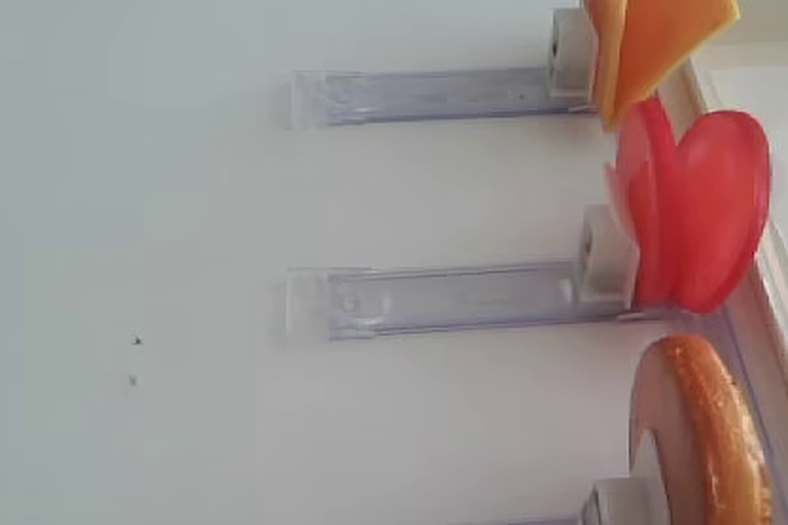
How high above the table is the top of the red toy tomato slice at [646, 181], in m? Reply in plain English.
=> Its top is 0.083m up.
